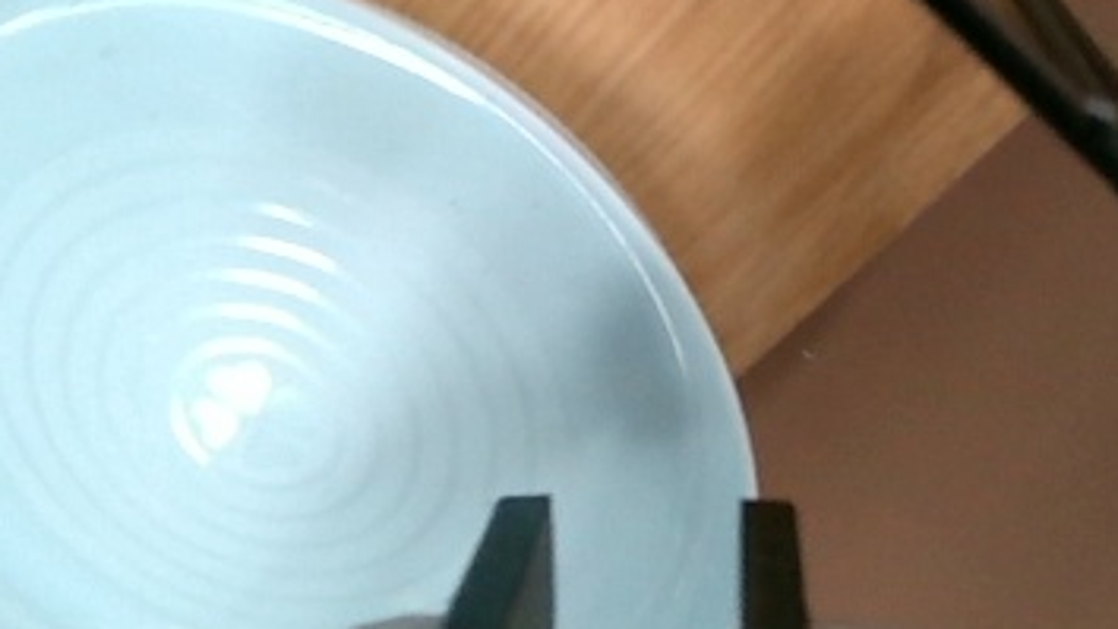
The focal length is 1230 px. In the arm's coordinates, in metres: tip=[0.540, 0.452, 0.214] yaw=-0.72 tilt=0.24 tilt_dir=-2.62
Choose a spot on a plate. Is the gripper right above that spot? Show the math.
Plate: pixel (162, 289)
Going straight down, the gripper lands at: (678, 448)
Offset right in the picture ≈ -0.087 m
Offset up in the picture ≈ 0.020 m
Picture right, in the arm's axes = (cos(yaw), sin(yaw)) = (cos(-0.72), sin(-0.72)) = (0.752, -0.659)
Picture up, in the arm's axes = (-sin(yaw), cos(yaw)) = (0.659, 0.752)
Move = offset right * picture right + offset up * picture up = -0.087 * (0.752, -0.659) + 0.020 * (0.659, 0.752) = (-0.052, 0.072) m
New position = tip + move = (0.540, 0.452) + (-0.052, 0.072) = (0.488, 0.524) m
Length of the move = sqrt((-0.052)^2 + 0.072^2) = 0.089 m
Lined up (within 0.02 m)? 0.089 >= 0.02, so no
